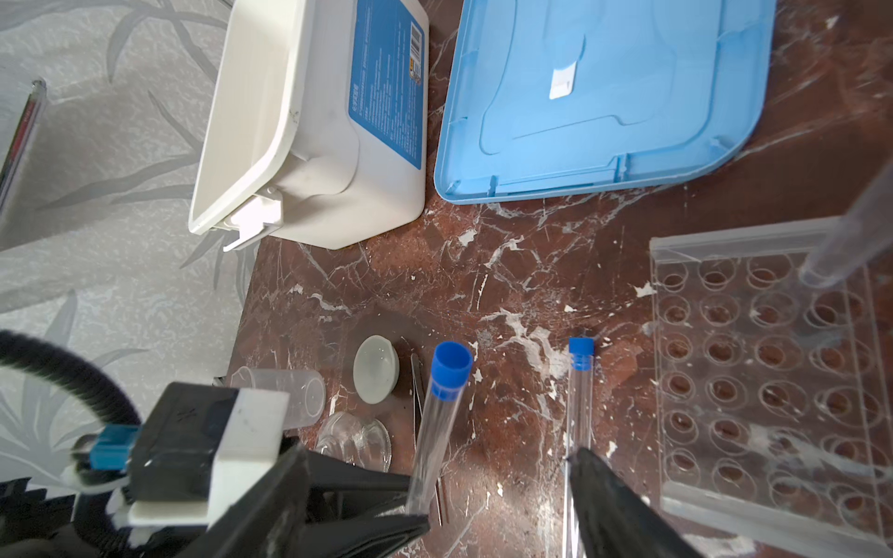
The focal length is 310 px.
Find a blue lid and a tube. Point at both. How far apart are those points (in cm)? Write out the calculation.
Blue lid: pixel (652, 72), depth: about 22.4 cm
Tube: pixel (578, 435), depth: about 21.8 cm
Offset in the image plane: about 24.6 cm
Depth offset = 22.4 - 21.8 = 0.6 cm
Total distance = sqrt(offset in the image plane^2 + depth offset^2) = sqrt(24.6^2 + 0.6^2) = 24.6 cm
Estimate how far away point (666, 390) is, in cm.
19.1
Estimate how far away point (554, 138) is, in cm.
26.5
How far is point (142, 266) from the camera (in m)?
0.598
